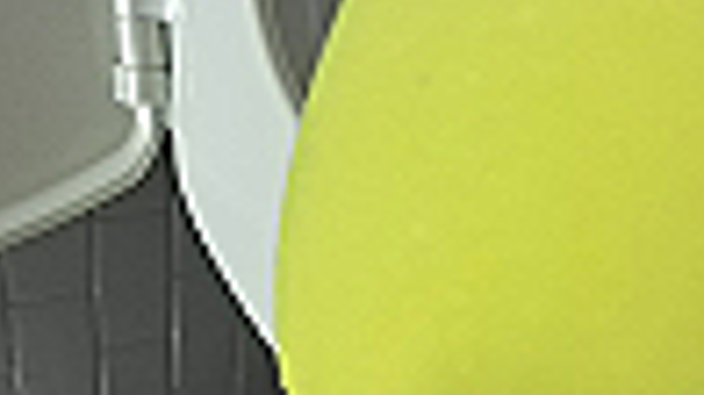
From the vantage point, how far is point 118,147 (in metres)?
0.330

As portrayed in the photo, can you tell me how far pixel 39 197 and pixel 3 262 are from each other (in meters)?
0.356

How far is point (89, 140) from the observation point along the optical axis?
0.325 metres

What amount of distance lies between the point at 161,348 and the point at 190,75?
534 millimetres

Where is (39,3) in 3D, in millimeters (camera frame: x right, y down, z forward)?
(-145, -90, 306)

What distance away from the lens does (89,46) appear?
317 millimetres

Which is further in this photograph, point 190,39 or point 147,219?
point 147,219

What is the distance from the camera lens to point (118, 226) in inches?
26.19

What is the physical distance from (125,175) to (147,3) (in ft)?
0.280

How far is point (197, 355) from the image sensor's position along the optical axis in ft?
2.572

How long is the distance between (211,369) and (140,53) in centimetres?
57.6

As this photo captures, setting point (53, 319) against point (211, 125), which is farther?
point (53, 319)

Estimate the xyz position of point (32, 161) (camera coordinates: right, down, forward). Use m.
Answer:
(-0.156, -0.017, 0.318)

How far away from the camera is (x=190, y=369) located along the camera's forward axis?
0.787m

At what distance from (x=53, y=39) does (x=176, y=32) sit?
0.197 ft

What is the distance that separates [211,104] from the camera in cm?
28.8

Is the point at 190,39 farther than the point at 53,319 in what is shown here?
No

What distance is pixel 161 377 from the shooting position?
2.522ft

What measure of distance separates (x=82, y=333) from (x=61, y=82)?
0.452 meters

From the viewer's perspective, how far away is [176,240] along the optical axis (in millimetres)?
707

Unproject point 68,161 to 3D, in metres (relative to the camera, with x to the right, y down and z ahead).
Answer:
(-0.141, -0.018, 0.323)
